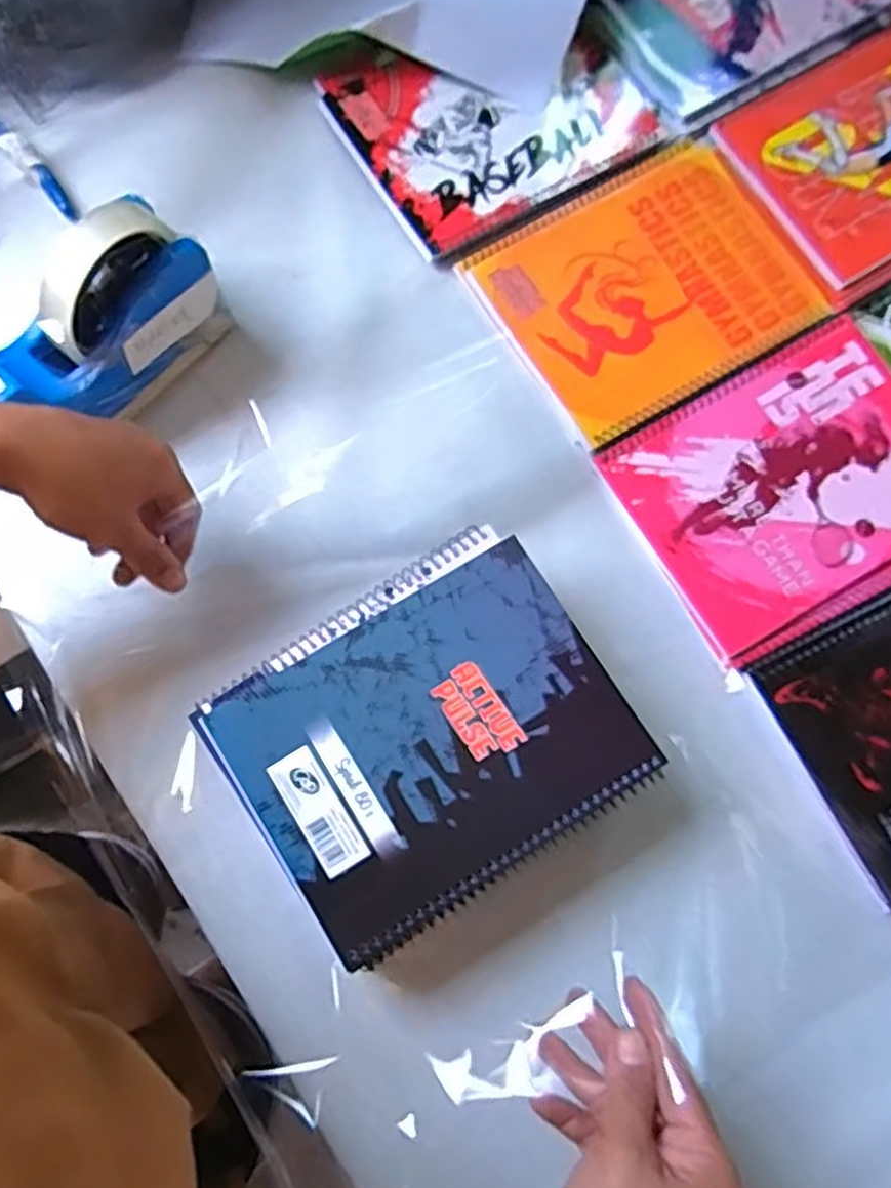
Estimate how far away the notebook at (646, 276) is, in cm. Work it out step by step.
Edges: (523, 359), (771, 215)
Real size ≈ 19.0 cm
Apparent size = √((771 − 523)² + (359 − 215)²) = 287 px
Focal length ≈ 800 px
Depth = focal length × real size ÷ apparent size = 800 × 19.0 ÷ 287 = 53.0 cm
